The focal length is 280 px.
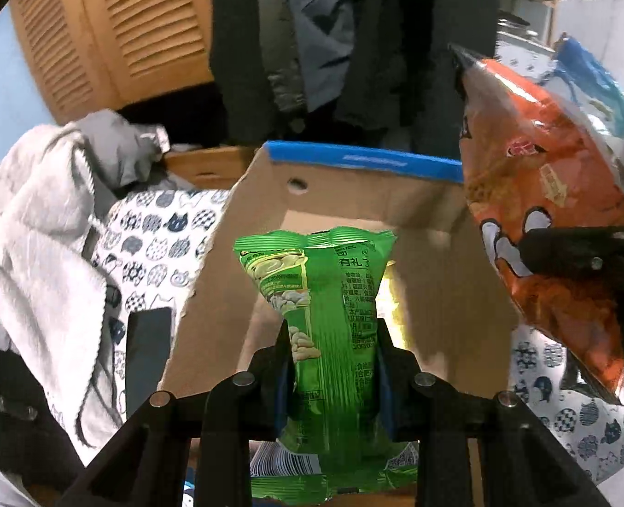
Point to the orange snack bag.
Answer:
(550, 199)

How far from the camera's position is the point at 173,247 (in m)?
0.367

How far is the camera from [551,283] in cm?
8.6

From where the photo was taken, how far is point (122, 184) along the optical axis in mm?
592

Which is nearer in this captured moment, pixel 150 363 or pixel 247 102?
pixel 150 363

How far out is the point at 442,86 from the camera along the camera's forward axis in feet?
1.128

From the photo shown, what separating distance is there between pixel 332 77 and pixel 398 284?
16.46 inches

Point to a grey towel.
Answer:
(43, 236)

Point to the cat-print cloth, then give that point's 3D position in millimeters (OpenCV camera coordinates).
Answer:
(158, 245), at (-228, -11, 375)

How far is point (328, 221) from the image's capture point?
34.9cm

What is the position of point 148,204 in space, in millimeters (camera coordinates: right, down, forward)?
(-275, -80, 411)

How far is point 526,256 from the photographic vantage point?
0.095 meters

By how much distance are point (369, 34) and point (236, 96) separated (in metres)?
0.283

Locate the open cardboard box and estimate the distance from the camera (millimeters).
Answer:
(259,199), 285 millimeters

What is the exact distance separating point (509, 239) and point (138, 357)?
1.262ft

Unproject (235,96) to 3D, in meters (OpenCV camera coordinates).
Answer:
(-0.159, -0.313, 0.491)

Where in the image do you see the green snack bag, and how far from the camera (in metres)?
(319,310), 0.096 metres

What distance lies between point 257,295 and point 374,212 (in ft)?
0.543

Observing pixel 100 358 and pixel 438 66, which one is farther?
pixel 438 66

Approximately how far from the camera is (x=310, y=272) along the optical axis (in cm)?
10.7

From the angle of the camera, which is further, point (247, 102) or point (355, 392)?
point (247, 102)

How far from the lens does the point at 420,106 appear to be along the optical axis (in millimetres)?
402
